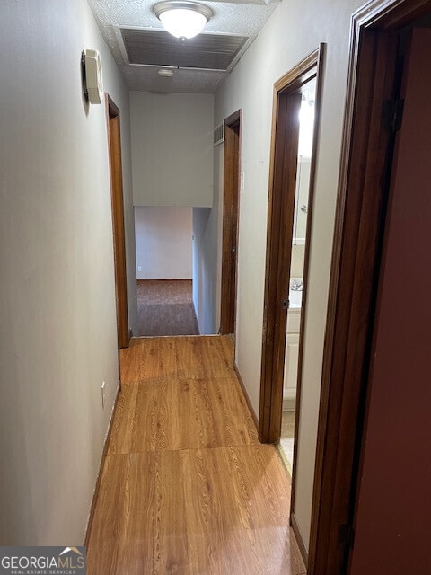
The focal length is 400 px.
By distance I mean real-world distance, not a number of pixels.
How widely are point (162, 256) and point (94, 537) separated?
7.89 metres

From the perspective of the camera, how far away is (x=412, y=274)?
4.12 feet

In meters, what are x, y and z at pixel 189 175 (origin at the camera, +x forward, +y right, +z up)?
(4.49, -0.29, 1.26)

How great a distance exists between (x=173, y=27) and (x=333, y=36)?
1.13 m

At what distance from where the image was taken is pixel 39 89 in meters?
1.18

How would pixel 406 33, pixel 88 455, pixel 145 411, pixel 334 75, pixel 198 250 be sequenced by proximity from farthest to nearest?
pixel 198 250, pixel 145 411, pixel 88 455, pixel 334 75, pixel 406 33

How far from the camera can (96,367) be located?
2.10 m

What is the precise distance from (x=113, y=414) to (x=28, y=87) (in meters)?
2.14

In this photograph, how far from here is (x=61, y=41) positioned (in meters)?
1.43

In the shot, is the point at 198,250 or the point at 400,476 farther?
the point at 198,250

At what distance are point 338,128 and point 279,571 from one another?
69.9 inches

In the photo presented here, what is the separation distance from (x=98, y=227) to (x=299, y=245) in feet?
4.98

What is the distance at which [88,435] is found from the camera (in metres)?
1.87

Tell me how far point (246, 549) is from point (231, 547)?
0.23ft

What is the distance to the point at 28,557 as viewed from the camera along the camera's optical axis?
1.07m

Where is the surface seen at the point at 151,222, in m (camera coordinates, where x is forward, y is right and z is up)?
(9.21, -1.48, 1.50)

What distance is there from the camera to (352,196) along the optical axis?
4.01 ft

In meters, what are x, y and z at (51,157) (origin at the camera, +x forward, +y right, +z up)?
(1.32, -0.54, 0.43)

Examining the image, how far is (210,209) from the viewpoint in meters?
4.93

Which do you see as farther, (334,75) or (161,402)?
(161,402)

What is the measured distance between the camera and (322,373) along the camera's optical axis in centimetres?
146

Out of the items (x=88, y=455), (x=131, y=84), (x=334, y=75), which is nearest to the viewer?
(x=334, y=75)

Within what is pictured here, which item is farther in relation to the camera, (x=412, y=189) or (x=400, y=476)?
(x=400, y=476)
